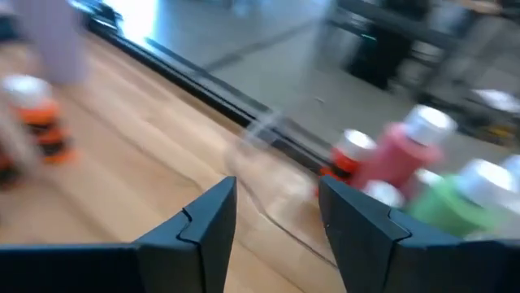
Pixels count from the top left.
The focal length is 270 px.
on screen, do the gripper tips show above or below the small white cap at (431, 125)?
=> The gripper tips appear below the small white cap at (431, 125) in the picture.
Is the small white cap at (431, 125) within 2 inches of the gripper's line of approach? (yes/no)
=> No
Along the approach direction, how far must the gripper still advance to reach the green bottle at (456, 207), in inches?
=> Roughly 2.8 inches.
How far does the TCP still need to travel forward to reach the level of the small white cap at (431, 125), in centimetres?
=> Around 11.4 centimetres to go.
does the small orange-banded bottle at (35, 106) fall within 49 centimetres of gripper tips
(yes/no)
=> Yes
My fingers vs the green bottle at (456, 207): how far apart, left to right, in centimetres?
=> 13.7 centimetres to the right, roughly.
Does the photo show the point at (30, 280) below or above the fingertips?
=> The point at (30, 280) appears below the fingertips in the photo.
